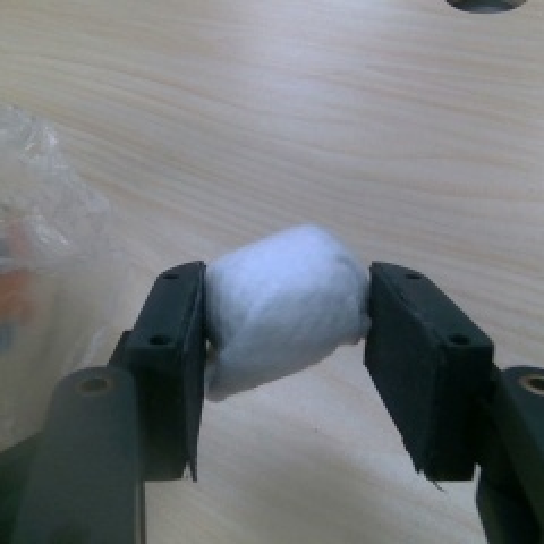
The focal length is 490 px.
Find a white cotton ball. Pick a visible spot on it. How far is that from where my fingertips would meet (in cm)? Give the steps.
Where the fingertips would meet: at (282, 300), depth ≈ 11.2 cm
White cotton ball: at (286, 289), depth ≈ 9.4 cm
Forward = object depth - fingertip depth = 9.4 - 11.2 = -1.8 cm
Right of the fingertips ≈ -0.1 cm
Down from the fingertips ≈ -0.3 cm
Distance = sqrt(forward^2 + right^2 + down^2) = sqrt((-1.8)^2 + (-0.1)^2 + (-0.3)^2) = 1.8 cm
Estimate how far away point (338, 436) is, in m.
0.169
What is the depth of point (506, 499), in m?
0.068
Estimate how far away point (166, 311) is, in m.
0.084
